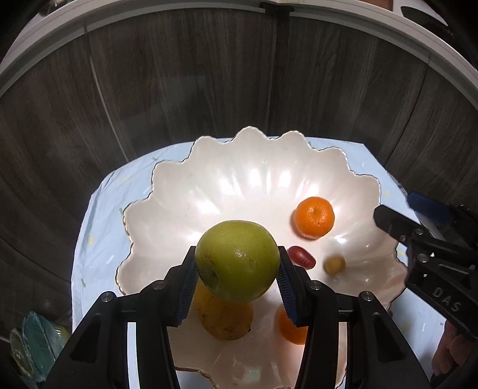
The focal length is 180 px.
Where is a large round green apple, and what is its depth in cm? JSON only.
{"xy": [236, 255], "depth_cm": 8.2}
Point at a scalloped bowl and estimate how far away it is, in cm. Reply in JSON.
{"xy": [253, 177], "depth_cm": 23.6}
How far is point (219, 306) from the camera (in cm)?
12.7
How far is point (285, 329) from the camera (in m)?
0.123
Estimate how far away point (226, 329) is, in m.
0.117
